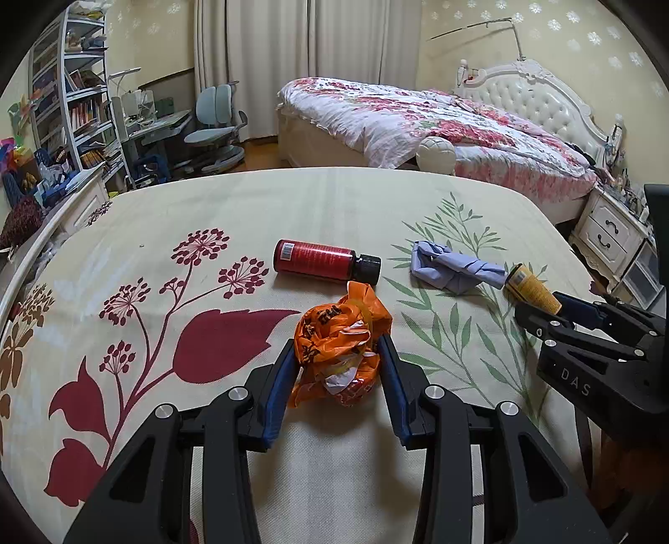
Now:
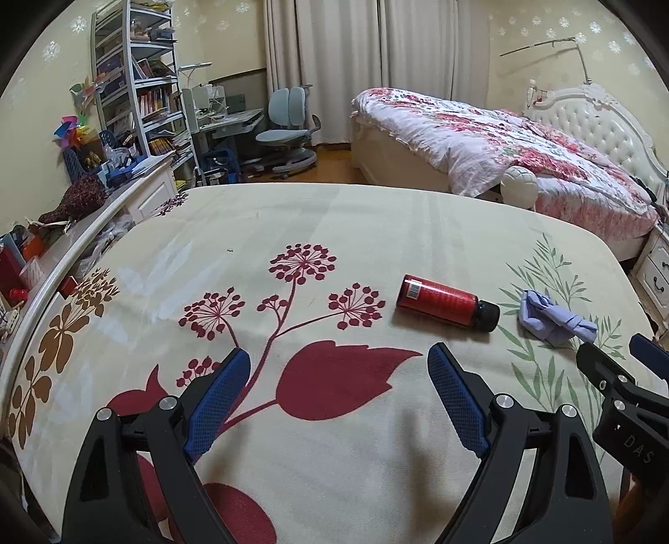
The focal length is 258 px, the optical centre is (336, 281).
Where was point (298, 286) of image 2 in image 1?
[194, 266]
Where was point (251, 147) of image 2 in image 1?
[181, 150]
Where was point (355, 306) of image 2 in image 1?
[241, 277]
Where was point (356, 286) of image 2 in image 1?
[244, 259]
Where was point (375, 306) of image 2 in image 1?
[260, 274]
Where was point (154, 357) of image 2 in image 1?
[83, 351]
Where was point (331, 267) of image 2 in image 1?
[224, 246]
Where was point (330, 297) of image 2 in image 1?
[220, 272]
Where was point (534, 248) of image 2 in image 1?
[438, 206]
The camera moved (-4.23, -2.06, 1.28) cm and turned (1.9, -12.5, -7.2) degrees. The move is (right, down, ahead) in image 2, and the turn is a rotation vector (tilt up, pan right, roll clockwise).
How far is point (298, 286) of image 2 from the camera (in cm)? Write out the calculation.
Match in image 1: (194, 266)
Lens distortion: too large to triangulate
Depth ≈ 19.8 cm
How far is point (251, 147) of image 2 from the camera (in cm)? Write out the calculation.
Match in image 1: (181, 150)
Lens distortion: too large to triangulate
Depth ≈ 231.2 cm
